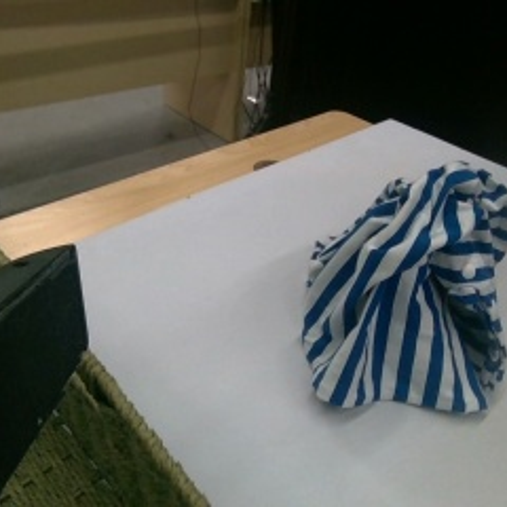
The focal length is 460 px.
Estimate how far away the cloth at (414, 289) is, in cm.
30.9
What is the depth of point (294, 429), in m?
0.297
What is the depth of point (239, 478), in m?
0.268
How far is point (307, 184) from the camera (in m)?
0.541
